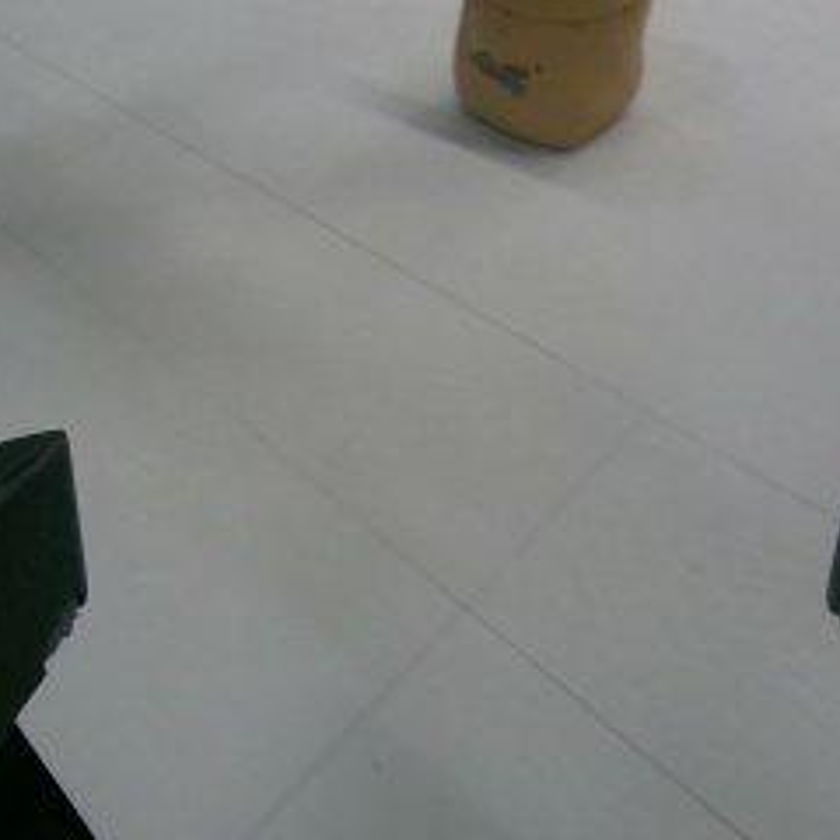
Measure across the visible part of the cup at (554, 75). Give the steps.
True size: about 7.9 cm
Opposite edges: (456, 75), (638, 75)
Apparent size = 638 - 456 = 182 px
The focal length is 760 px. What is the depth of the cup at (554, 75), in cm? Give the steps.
Distance from the camera = focal length * true size / apparent size = 760 * 7.9 / 182 = 33.0 cm
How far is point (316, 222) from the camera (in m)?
0.330
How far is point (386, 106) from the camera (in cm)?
38.0
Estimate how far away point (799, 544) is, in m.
0.219
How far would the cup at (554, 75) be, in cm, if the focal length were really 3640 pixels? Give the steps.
Distance from the camera = focal length * true size / apparent size = 3640 * 7.9 / 182 = 158.0 cm
